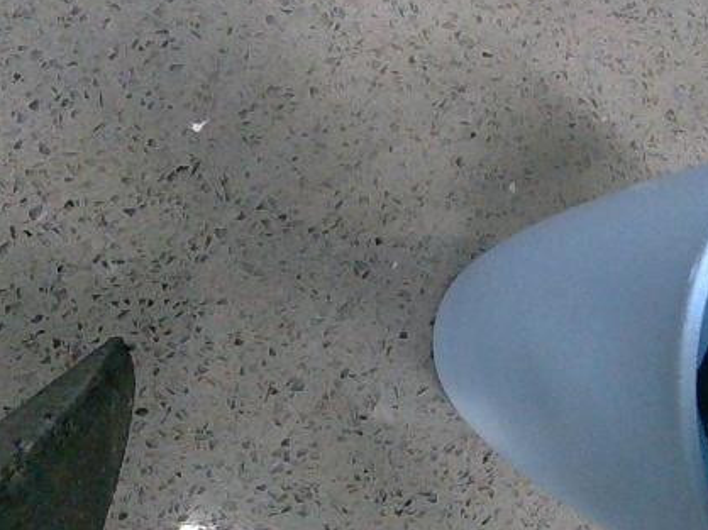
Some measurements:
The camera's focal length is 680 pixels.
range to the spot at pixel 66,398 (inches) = 3.3
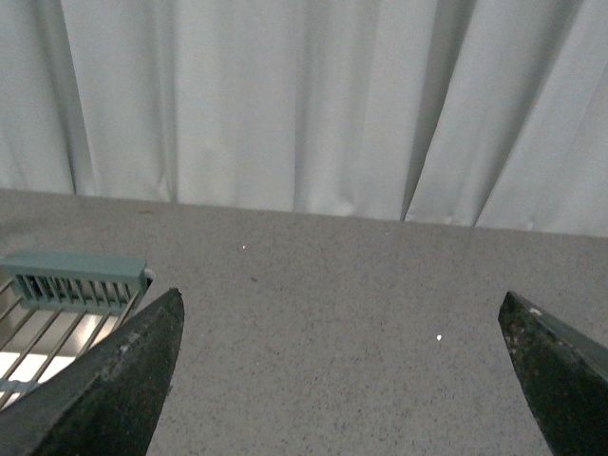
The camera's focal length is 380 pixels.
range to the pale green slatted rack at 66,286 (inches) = 19.6
